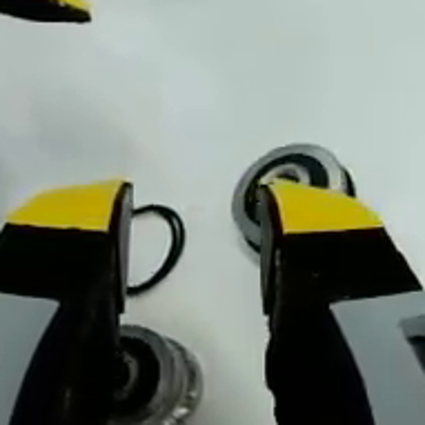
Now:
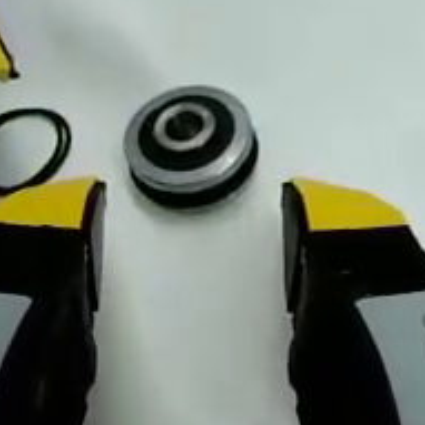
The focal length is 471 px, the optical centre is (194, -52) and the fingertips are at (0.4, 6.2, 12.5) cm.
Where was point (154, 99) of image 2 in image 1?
[250, 167]
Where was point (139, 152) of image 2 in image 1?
[245, 217]
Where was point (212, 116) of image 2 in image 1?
[306, 171]
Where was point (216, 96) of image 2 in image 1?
[305, 151]
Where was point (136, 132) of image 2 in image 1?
[242, 200]
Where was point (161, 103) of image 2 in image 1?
[257, 170]
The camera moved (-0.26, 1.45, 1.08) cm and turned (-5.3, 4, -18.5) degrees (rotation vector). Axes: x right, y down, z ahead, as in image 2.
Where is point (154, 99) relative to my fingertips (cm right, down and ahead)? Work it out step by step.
In image 1: (250, 167)
Lens distortion: too large to triangulate
Estimated depth ≈ 15.8 cm
Right of the camera ≈ -1.4 cm
Down from the camera ≈ 5.3 cm
From the fingertips = (right, down, depth) - fingertips = (-1.4, 5.3, 15.8) - (0.4, 6.2, 12.5) = (-1.8, -0.9, 3.3) cm
Between the fingers? no
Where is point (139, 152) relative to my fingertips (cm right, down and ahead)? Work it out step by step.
In image 1: (245, 217)
Lens distortion: too large to triangulate
Estimated depth ≈ 13.8 cm
Right of the camera ≈ -1.8 cm
Down from the camera ≈ 6.4 cm
From the fingertips = (right, down, depth) - fingertips = (-1.8, 6.4, 13.8) - (0.4, 6.2, 12.5) = (-2.2, 0.2, 1.3) cm
Between the fingers? maybe
